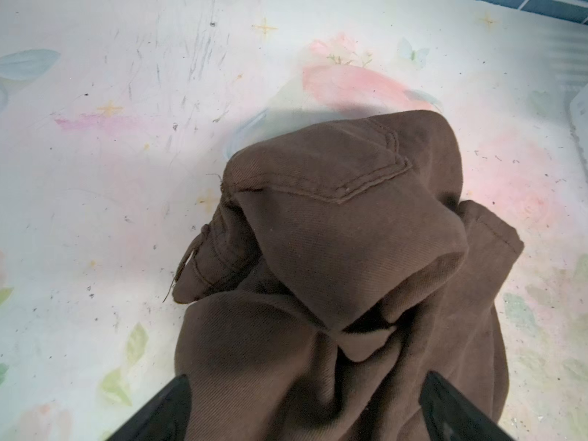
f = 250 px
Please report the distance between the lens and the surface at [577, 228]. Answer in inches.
About 11.9 inches
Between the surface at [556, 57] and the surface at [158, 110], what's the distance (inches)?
About 22.3 inches
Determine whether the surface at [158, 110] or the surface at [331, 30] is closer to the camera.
The surface at [158, 110]
